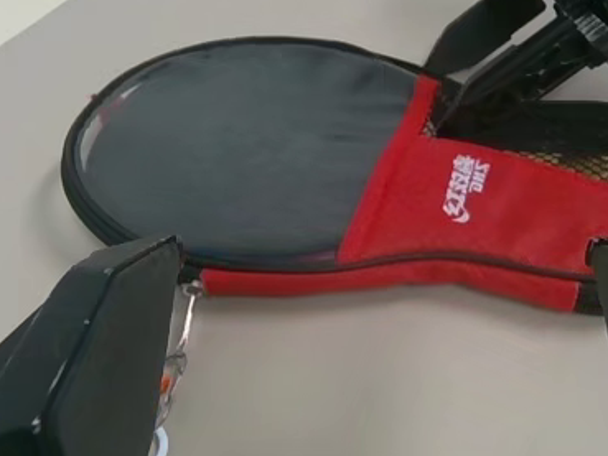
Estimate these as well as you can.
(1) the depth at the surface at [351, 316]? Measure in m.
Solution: 0.267 m
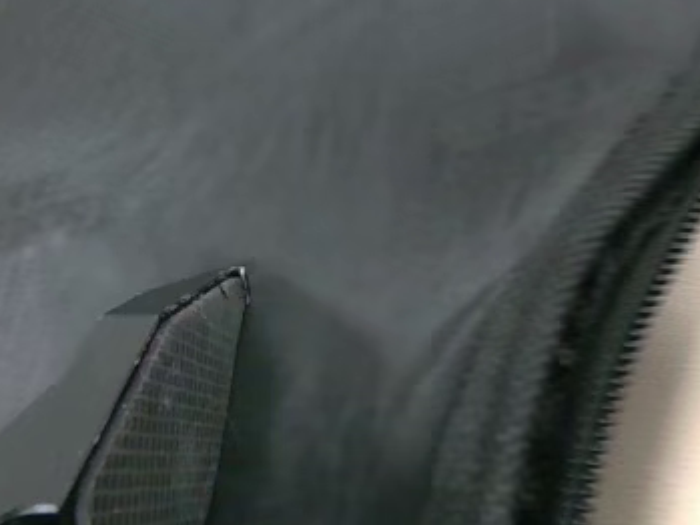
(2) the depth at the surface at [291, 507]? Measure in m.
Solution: 0.095 m
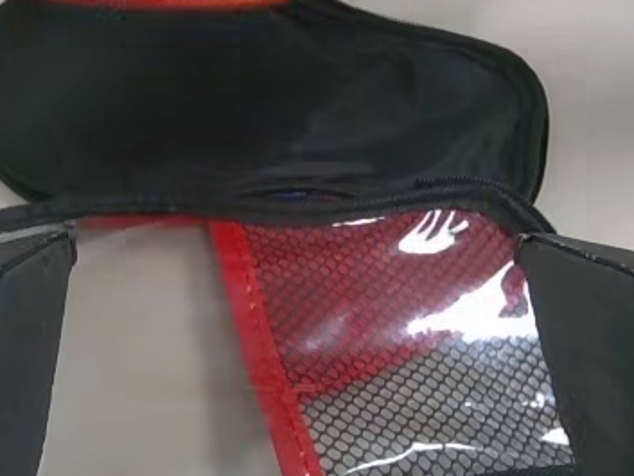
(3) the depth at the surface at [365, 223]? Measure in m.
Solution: 0.266 m
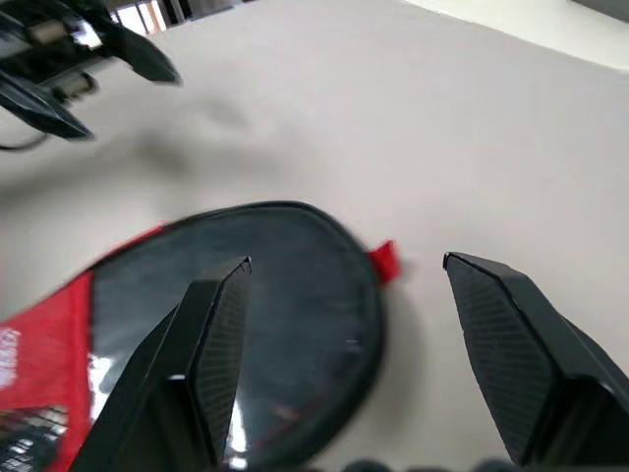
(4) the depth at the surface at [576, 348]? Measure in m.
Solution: 0.063 m
